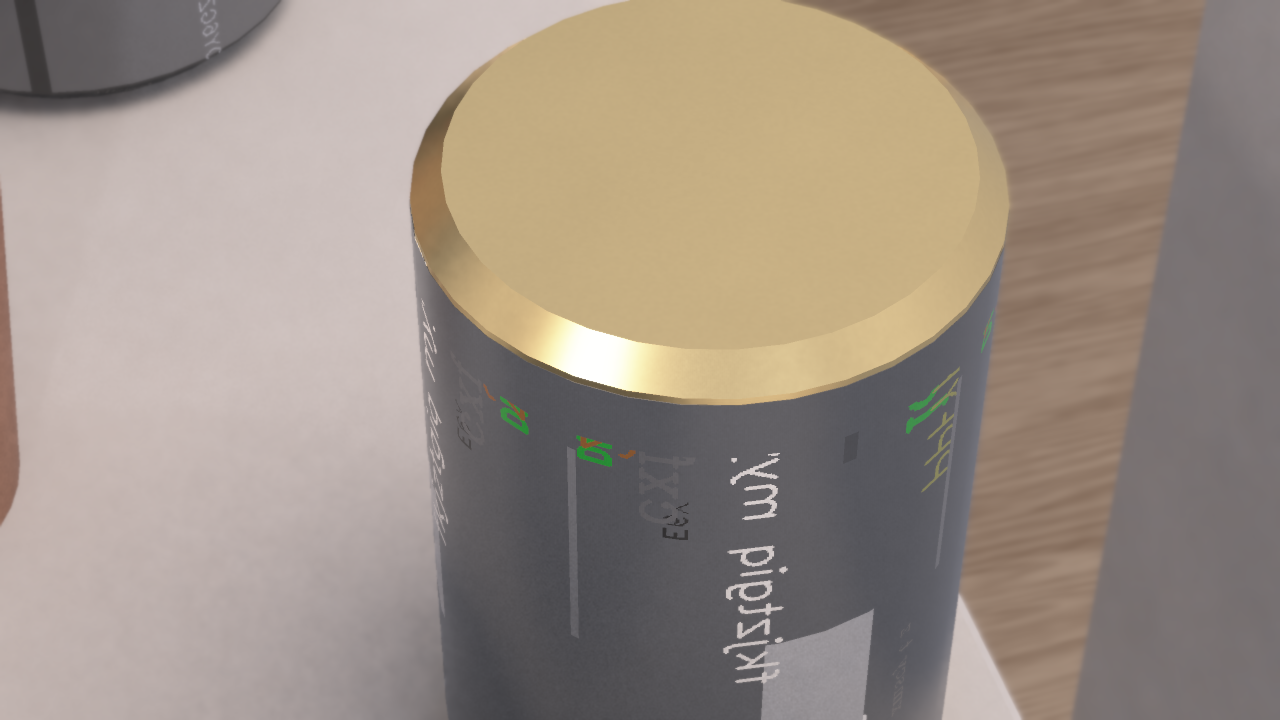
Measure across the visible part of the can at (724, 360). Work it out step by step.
Actual span ≈ 7.1 cm
Edges: (421, 360), (989, 360)
Span in pixels = 989 - 421 = 568 px
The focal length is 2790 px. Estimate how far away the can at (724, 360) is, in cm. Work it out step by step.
Distance from the camera = focal length * actual span / span in pixels = 2790 * 7.1 / 568 = 34.9 cm
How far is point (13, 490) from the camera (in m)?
0.448
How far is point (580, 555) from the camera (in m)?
0.344
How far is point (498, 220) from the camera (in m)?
0.334
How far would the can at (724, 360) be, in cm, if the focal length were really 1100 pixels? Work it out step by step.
Distance from the camera = focal length * actual span / span in pixels = 1100 * 7.1 / 568 = 13.8 cm
